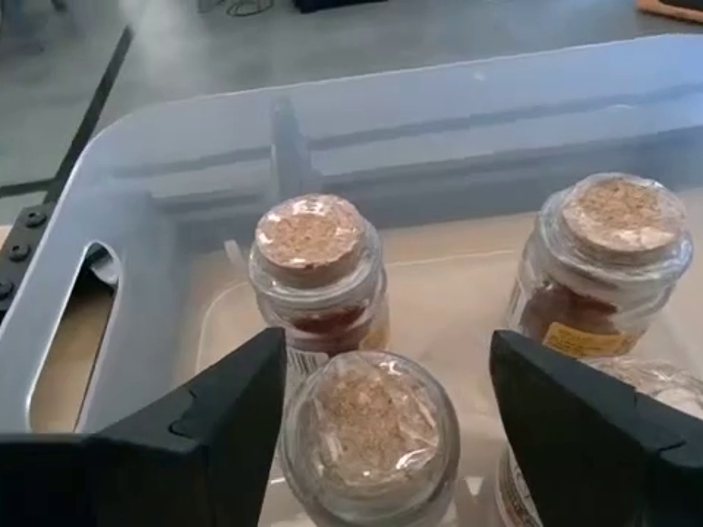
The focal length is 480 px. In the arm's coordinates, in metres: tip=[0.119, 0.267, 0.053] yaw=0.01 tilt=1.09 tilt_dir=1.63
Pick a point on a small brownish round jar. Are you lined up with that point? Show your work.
Small brownish round jar: pixel (315, 261)
Spot straight below the gripper: (377, 351)
Gap right in the image ≈ -0.015 m
Gap up in the image ≈ 0.025 m
Image right, in the arm's axes = (cos(yaw), sin(yaw)) = (cos(0.01), sin(0.01)) = (1.000, 0.010)
Image up, in the arm's axes = (-sin(yaw), cos(yaw)) = (-0.010, 1.000)
Move = gap right * image right + gap up * image up = -0.015 * (1.000, 0.010) + 0.025 * (-0.010, 1.000) = (-0.015, 0.025) m
Target = tip + move = (0.119, 0.267) + (-0.015, 0.025) = (0.104, 0.292) m
Distance to move = sqrt((-0.015)^2 + 0.025^2) = 0.029 m
Lined up (within 0.02 m)? 0.029 >= 0.02, so no
